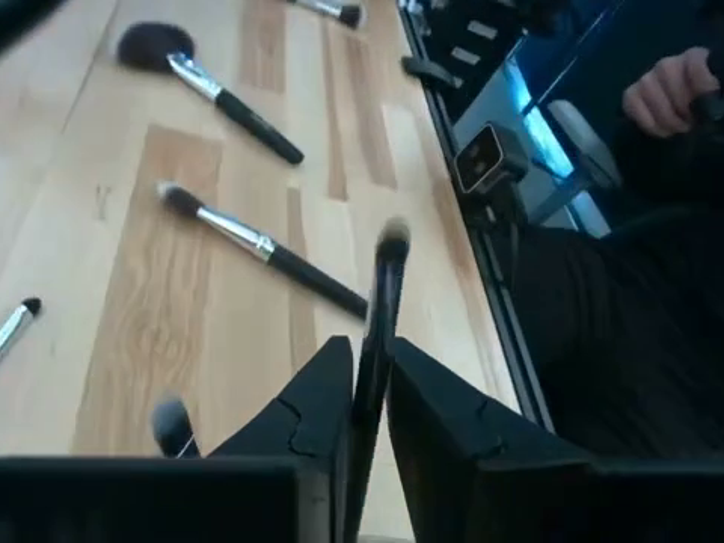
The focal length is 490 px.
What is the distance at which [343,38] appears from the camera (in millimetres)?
475

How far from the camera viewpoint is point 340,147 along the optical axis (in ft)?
1.205

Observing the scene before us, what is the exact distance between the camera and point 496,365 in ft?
0.999

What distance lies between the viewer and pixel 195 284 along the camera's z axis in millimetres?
243

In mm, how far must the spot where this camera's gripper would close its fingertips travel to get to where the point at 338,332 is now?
157

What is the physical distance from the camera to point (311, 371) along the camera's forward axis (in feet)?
0.279

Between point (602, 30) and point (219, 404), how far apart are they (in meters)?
2.849

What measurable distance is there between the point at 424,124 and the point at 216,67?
7.32 inches

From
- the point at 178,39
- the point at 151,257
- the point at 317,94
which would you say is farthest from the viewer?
the point at 317,94

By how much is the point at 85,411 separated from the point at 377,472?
0.429 ft

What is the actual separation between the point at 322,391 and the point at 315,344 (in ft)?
0.590

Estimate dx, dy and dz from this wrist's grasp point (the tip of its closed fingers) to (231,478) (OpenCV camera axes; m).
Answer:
(-0.011, -0.005, -0.075)

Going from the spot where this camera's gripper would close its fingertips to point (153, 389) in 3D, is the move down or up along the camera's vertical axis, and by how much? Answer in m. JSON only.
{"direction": "down", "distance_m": 0.031}

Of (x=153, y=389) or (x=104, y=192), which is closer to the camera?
(x=153, y=389)

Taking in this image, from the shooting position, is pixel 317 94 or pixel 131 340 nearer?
pixel 131 340

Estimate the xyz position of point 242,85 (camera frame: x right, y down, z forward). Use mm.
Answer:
(-90, -139, 360)

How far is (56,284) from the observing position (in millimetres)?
210

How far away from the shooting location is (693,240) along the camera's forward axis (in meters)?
0.653

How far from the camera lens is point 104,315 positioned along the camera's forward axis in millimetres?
212

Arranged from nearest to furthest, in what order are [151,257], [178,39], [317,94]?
[151,257] → [178,39] → [317,94]

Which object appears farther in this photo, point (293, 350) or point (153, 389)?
point (293, 350)

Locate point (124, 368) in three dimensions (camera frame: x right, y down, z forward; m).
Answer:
(-0.103, 0.042, 0.203)

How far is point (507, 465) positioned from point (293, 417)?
29 millimetres

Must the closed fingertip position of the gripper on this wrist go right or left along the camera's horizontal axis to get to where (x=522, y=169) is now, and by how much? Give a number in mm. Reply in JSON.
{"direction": "right", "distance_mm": 113}

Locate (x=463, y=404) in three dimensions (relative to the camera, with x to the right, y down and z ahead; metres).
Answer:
(0.015, 0.020, 0.074)

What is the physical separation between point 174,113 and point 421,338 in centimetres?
21.2

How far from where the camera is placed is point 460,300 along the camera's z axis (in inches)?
12.77
